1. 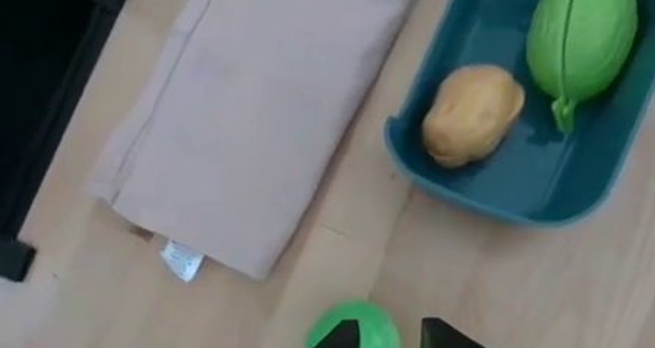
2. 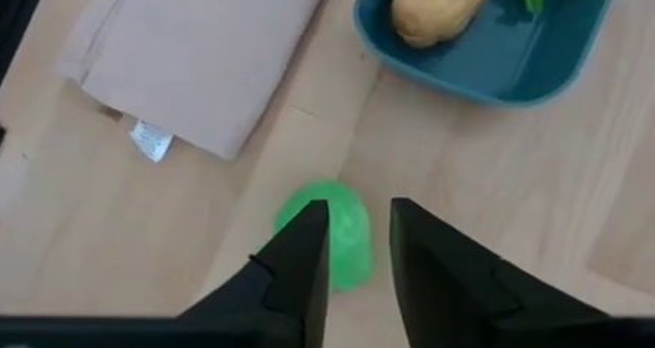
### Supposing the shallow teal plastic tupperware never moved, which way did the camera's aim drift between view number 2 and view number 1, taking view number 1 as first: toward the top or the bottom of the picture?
the bottom

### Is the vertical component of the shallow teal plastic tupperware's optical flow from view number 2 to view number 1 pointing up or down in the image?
down

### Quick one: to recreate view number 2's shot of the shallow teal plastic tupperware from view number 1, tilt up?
no

